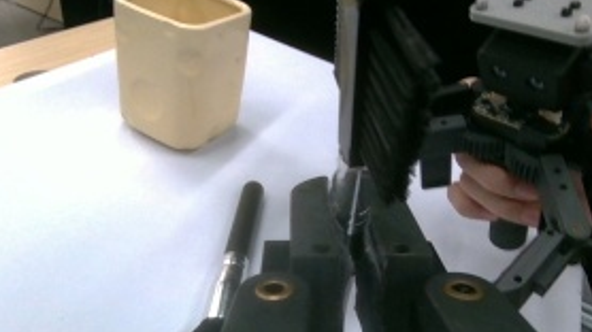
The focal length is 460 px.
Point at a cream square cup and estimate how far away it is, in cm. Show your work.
Position in the image: (199, 84)
Opposite edges: (118, 63), (243, 63)
Size in the image = 243 - 118 = 125 px
Real size ≈ 9.4 cm
Depth = focal length × real size / size in the image = 460 × 9.4 / 125 = 34.6 cm
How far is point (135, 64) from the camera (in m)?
0.34
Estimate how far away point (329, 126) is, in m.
0.45
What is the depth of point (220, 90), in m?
0.36
